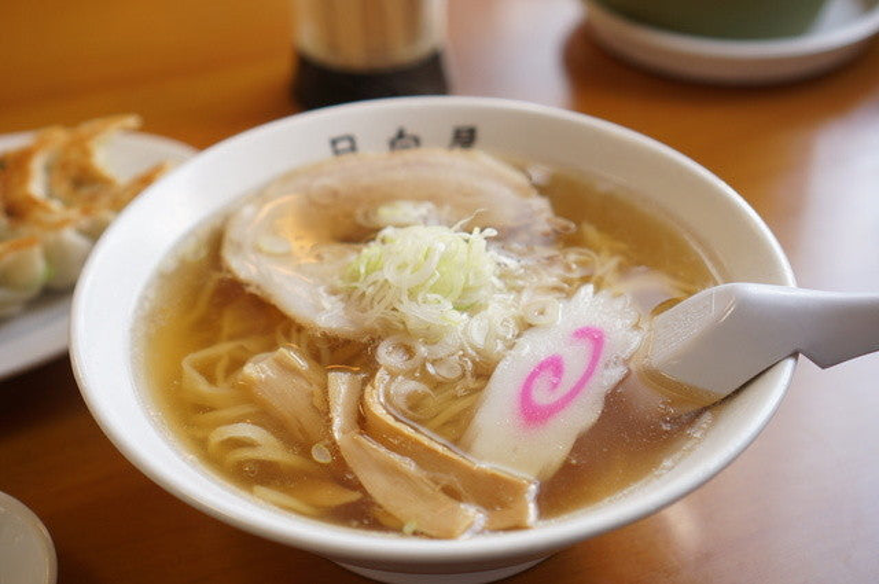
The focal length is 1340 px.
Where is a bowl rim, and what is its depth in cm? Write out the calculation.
Position in the image: (389, 542)
Edges: (81, 388), (790, 377)
Apparent size = √((790 - 81)² + (388 - 377)²) = 709 px
Physical size ≈ 18.1 cm
Distance = focal length × physical size / apparent size = 1340 × 18.1 / 709 = 34.2 cm
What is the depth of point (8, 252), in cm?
50.5
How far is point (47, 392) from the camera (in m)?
0.478
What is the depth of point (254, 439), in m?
0.404
